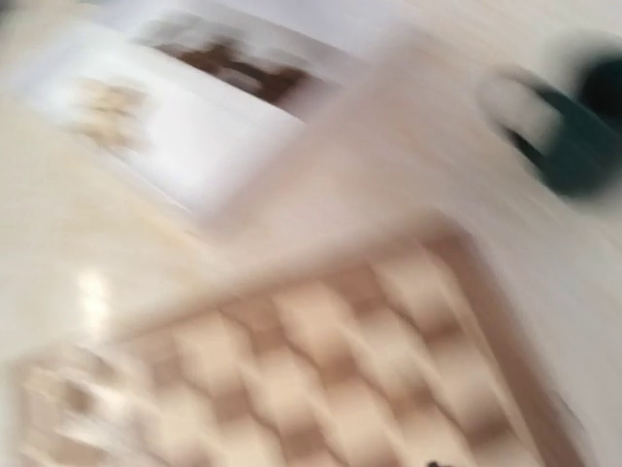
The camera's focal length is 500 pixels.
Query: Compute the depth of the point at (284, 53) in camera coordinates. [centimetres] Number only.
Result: 42.3
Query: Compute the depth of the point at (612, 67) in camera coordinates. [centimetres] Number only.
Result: 29.4
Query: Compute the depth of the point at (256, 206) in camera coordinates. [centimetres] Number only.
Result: 34.5
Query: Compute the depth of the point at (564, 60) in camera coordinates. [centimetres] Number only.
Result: 40.6
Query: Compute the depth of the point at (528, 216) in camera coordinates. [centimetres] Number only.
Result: 32.6
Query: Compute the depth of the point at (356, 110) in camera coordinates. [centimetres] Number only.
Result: 38.7
